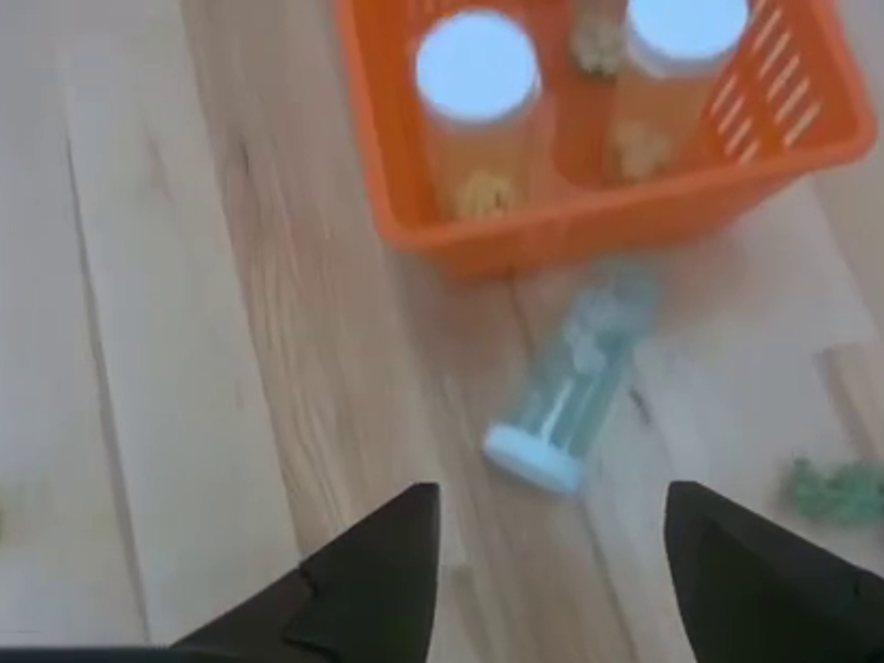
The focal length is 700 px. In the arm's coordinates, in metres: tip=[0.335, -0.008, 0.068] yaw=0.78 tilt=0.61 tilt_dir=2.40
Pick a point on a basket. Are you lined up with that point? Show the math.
Basket: at (788, 116)
Spot straight below the gripper: (537, 533)
Gap right in the image ≈ 0.062 m
Gap up in the image ≈ 0.101 m
Image right, in the arm's axes = (cos(yaw), sin(yaw)) = (cos(0.78), sin(0.78)) = (0.711, 0.703)
Image up, in the arm's axes = (-sin(yaw), cos(yaw)) = (-0.703, 0.711)
Move = gap right * image right + gap up * image up = 0.062 * (0.711, 0.703) + 0.101 * (-0.703, 0.711) = (-0.027, 0.115) m
Goal = tip + move = (0.335, -0.008) + (-0.027, 0.115) = (0.308, 0.107) m
Distance to move = sqrt((-0.027)^2 + 0.115^2) = 0.118 m
Lined up (within 0.02 m)? 0.118 >= 0.02, so no
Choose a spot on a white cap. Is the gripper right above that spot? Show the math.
White cap: at (478, 82)
Spot straight below the gripper: (537, 533)
Gap right in the image ≈ -0.014 m
Gap up in the image ≈ 0.091 m
Image right, in the arm's axes = (cos(yaw), sin(yaw)) = (cos(0.78), sin(0.78)) = (0.711, 0.703)
Image up, in the arm's axes = (-sin(yaw), cos(yaw)) = (-0.703, 0.711)
Move = gap right * image right + gap up * image up = -0.014 * (0.711, 0.703) + 0.091 * (-0.703, 0.711) = (-0.074, 0.055) m
Goal = tip + move = (0.335, -0.008) + (-0.074, 0.055) = (0.261, 0.047) m
Distance to move = sqrt((-0.074)^2 + 0.055^2) = 0.092 m
Lined up (within 0.02 m)? 0.092 >= 0.02, so no
